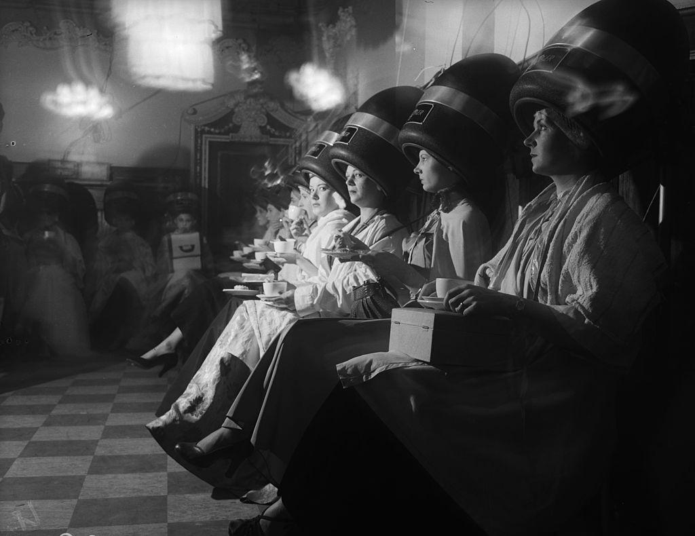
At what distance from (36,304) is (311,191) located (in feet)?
8.22

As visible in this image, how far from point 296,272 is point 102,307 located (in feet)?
6.76

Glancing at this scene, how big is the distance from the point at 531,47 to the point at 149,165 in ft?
11.2

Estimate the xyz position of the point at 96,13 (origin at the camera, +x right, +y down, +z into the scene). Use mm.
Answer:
(-1741, -1764, 4859)

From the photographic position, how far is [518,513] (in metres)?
1.48

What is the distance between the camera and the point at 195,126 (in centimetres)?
483

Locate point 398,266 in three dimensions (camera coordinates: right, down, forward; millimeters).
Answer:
(165, -6, 2289)

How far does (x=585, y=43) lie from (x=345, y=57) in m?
2.33

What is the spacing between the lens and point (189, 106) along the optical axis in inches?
190

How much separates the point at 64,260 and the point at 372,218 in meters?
3.07

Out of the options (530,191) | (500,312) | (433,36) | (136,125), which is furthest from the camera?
(136,125)

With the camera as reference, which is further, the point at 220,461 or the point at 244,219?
the point at 244,219

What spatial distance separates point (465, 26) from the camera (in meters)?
2.47

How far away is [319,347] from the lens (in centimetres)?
188

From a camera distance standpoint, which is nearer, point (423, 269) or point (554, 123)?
point (554, 123)

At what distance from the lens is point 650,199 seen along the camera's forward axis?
1673mm

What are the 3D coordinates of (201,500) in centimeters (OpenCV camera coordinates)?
(-51, 81, 243)

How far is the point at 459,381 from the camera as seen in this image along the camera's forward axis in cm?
156

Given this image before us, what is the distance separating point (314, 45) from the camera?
4.29 metres

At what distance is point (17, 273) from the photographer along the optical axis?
16.1 ft

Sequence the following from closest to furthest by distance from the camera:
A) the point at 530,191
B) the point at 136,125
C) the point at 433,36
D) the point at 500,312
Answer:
1. the point at 500,312
2. the point at 530,191
3. the point at 433,36
4. the point at 136,125

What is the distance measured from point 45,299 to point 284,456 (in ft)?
12.3

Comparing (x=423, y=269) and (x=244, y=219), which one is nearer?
(x=423, y=269)
